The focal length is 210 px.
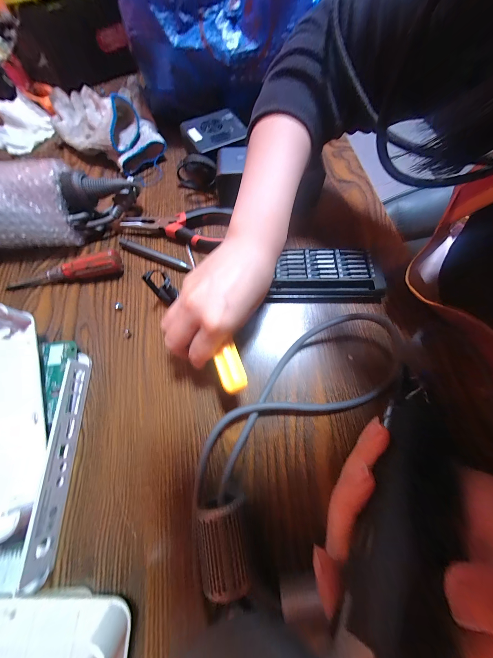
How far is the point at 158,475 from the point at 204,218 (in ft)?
0.95

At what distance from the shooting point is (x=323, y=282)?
235 millimetres

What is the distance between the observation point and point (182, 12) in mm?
246

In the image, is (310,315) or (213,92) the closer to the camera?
(310,315)

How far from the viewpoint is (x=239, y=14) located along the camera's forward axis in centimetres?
25.0

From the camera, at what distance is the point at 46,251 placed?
0.908ft

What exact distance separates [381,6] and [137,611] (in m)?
0.46

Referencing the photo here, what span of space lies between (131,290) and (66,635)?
26.5cm

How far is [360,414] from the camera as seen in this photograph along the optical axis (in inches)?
7.67

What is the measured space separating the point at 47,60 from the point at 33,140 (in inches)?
7.17

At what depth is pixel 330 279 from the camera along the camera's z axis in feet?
0.77

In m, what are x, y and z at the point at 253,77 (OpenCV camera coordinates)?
(0.009, -0.332, 0.279)

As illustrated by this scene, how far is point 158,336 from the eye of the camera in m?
0.23

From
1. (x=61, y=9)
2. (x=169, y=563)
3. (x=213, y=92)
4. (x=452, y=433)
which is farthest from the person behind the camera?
(x=61, y=9)

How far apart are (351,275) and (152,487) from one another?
0.28 m

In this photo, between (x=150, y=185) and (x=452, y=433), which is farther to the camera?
(x=150, y=185)

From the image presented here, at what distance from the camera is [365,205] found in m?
0.29

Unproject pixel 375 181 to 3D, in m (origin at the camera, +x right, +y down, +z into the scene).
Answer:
(0.282, -0.321, 0.459)

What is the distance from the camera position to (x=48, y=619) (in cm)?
13.3

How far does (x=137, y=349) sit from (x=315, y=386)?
7.35 inches

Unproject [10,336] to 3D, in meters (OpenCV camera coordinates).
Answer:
(-0.223, 0.007, 0.200)

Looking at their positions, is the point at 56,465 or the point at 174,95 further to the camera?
the point at 174,95

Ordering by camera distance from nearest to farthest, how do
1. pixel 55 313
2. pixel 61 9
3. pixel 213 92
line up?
pixel 55 313 < pixel 213 92 < pixel 61 9
